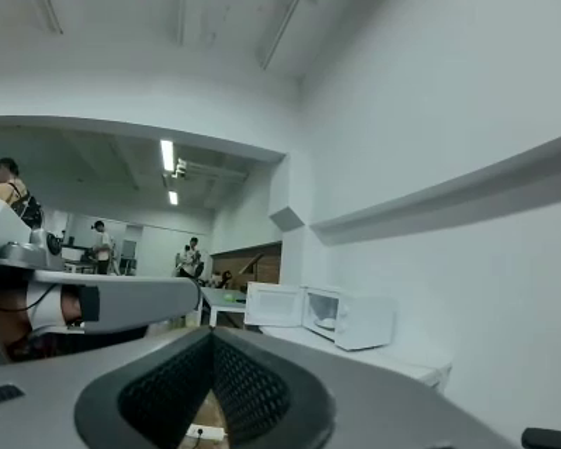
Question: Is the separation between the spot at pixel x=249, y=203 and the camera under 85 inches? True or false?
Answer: False.

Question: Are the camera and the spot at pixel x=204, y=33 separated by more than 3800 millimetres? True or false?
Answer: False.

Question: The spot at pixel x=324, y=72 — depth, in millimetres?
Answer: 1795 millimetres.

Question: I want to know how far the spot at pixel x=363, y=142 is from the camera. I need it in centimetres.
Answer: It's 132.4 centimetres away.

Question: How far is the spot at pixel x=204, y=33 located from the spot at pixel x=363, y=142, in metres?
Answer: Looks like 1.975 metres.

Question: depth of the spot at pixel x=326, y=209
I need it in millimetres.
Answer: Its depth is about 1603 millimetres.

